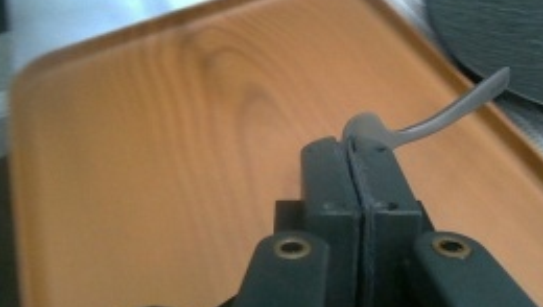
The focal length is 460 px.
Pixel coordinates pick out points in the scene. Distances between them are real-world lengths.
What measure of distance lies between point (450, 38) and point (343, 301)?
0.832 ft

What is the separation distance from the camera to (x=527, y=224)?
219 mm

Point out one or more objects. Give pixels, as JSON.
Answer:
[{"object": "utensil", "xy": [452, 113]}]

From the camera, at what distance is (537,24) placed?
298 mm

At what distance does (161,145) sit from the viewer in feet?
0.91

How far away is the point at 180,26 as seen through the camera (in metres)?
0.35

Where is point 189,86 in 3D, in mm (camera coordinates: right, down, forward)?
(-54, -45, 306)

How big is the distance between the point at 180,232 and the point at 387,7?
0.21 metres

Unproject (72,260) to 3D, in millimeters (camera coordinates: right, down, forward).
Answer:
(-102, 55, 239)

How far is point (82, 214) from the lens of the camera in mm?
256

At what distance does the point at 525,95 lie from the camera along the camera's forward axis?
0.826ft

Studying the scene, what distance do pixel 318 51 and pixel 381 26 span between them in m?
0.05

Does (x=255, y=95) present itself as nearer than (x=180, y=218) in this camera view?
No

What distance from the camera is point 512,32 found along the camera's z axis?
0.969 ft

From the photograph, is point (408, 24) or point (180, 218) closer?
point (180, 218)

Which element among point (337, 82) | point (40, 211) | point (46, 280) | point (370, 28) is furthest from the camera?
point (370, 28)

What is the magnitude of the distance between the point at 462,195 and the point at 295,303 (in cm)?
19.9

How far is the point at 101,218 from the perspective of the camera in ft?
0.83
